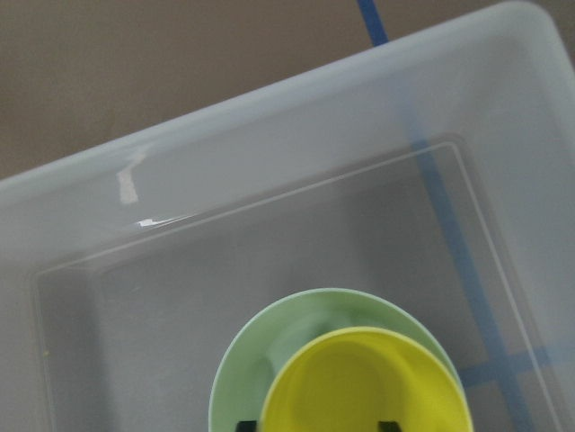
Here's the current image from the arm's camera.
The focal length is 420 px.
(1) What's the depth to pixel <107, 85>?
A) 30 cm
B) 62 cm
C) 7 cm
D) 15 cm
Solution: A) 30 cm
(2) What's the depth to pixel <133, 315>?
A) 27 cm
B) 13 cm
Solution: A) 27 cm
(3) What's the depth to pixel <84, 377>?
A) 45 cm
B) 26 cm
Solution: B) 26 cm
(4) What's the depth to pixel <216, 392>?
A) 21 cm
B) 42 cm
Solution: A) 21 cm
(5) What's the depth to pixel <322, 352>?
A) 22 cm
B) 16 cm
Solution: A) 22 cm
